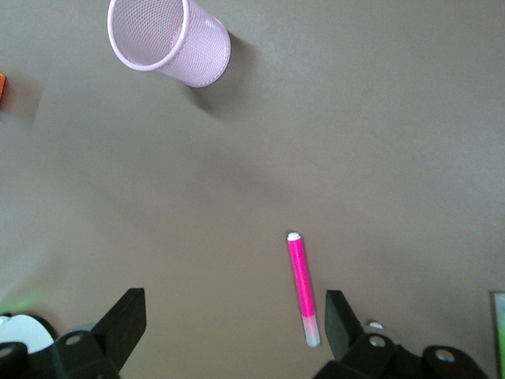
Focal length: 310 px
Input: How far does the hand need to go straight ahead to be even with the pink marker at (304, 289)? Spell it out.
Output: seven inches
